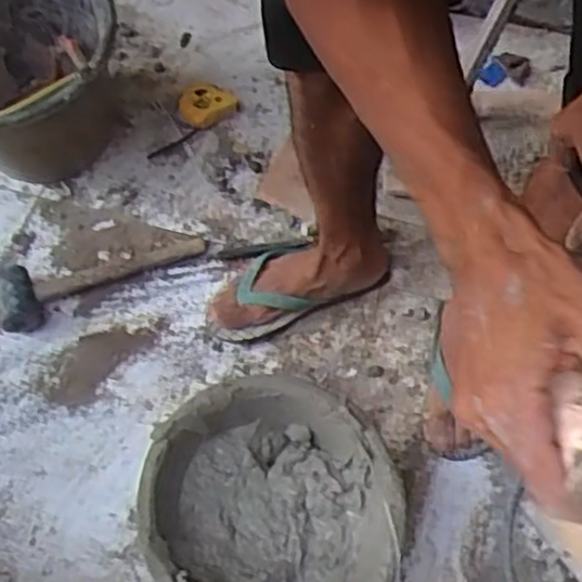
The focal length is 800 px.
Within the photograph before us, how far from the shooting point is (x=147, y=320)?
104.5 centimetres

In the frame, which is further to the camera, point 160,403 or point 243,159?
point 243,159

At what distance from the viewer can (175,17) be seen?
125.8cm

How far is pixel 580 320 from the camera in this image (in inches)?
13.58

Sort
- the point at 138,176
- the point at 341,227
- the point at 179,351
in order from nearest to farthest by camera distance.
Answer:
the point at 341,227 → the point at 179,351 → the point at 138,176

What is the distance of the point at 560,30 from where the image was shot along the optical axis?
1244 mm

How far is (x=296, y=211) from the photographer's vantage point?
3.637 ft

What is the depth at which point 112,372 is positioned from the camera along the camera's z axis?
3.307 ft

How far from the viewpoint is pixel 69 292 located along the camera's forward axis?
1060mm

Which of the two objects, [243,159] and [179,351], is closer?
[179,351]

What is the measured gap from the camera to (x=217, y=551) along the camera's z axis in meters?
0.83

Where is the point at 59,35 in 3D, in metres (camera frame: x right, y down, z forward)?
(-0.321, -0.354, 1.086)

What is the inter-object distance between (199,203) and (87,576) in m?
0.50

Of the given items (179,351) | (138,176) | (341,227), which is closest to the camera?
(341,227)

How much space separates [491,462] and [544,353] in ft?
2.15

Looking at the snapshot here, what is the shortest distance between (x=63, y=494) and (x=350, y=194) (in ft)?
1.59

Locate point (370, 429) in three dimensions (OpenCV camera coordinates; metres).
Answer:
(0.079, 0.139, 0.821)

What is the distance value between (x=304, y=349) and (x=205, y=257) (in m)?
0.18

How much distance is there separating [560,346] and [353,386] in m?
0.67

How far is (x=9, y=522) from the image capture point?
3.066 feet

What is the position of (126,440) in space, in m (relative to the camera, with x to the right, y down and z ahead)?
(-0.201, 0.182, 0.984)

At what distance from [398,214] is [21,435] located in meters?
0.57

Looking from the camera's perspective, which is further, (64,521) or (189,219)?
(189,219)
